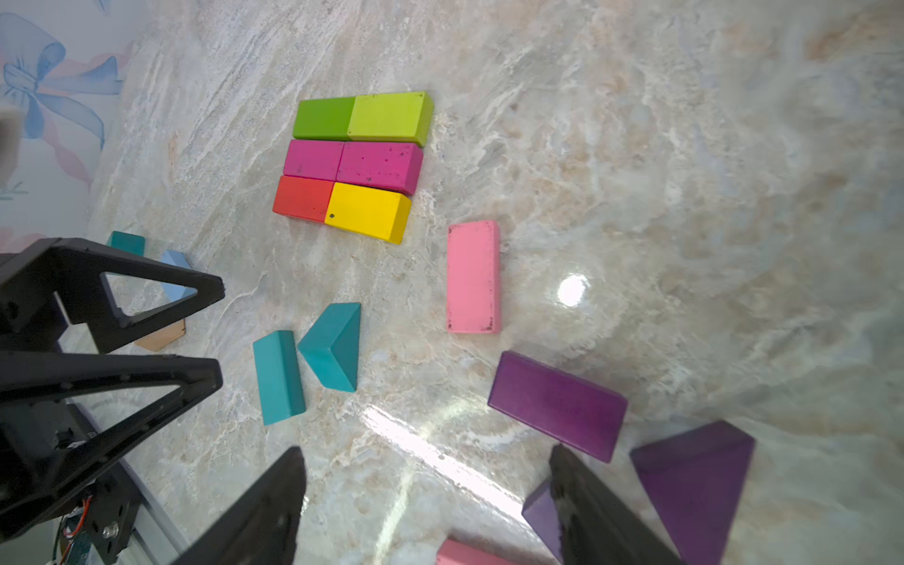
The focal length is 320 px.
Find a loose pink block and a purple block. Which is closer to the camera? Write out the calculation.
Loose pink block: pixel (474, 277), depth ≈ 18.0 cm
Purple block: pixel (558, 406), depth ≈ 15.4 cm
Compare the depths: 15.4 < 18.0
Closer to the camera: purple block
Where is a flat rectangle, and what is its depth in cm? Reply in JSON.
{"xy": [352, 166], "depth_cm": 23.0}
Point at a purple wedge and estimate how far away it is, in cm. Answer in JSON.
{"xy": [694, 484], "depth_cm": 11.8}
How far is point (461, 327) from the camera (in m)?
0.179
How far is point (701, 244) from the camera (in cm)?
15.0
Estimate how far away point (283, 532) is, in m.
0.082
